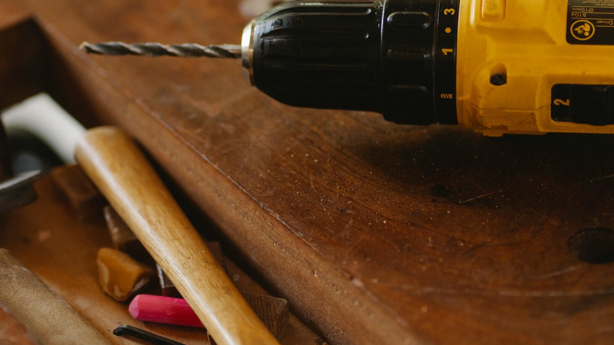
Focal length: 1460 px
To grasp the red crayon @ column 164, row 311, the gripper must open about 1 cm.
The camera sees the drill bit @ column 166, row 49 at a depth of 59 cm.
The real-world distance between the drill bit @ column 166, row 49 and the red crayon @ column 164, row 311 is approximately 11 cm.
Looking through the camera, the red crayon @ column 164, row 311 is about 57 cm away.
